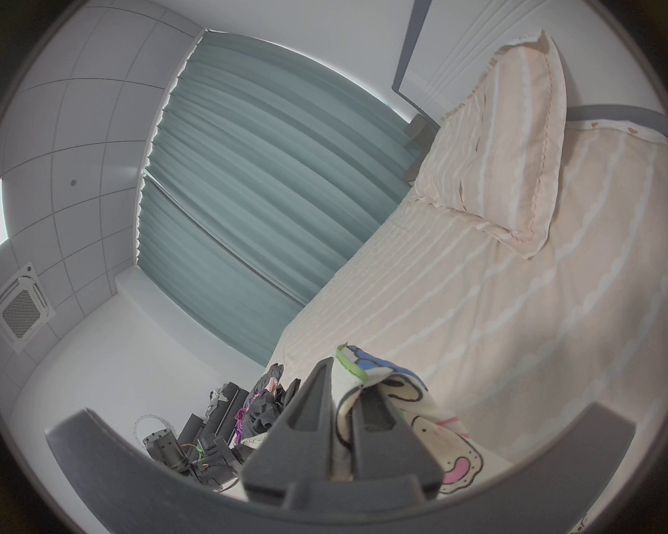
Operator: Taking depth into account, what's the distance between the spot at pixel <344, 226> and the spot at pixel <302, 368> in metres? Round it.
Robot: 1.1
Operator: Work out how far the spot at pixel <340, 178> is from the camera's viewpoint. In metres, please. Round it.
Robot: 1.3
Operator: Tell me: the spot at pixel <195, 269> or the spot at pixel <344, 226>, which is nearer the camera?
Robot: spot at pixel <344, 226>
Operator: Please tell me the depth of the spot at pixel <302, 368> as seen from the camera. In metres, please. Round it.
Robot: 0.7
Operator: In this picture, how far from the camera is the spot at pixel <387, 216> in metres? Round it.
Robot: 1.3
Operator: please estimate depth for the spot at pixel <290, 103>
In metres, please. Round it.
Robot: 1.1
